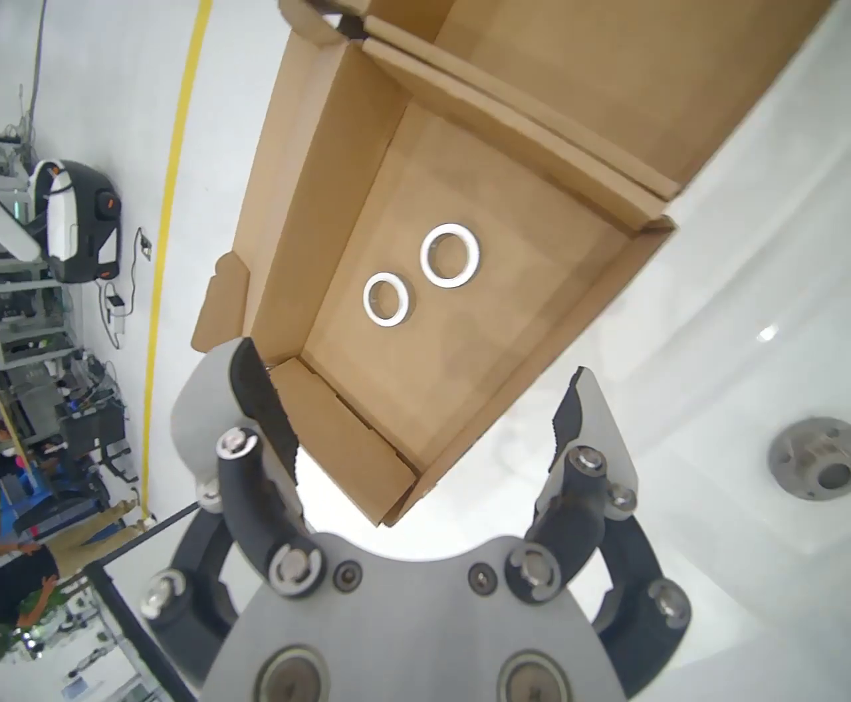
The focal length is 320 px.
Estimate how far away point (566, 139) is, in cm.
15.4
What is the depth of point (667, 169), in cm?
18.3
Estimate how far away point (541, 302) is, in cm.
23.7
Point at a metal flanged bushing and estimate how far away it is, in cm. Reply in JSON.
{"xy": [447, 230], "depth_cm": 24.7}
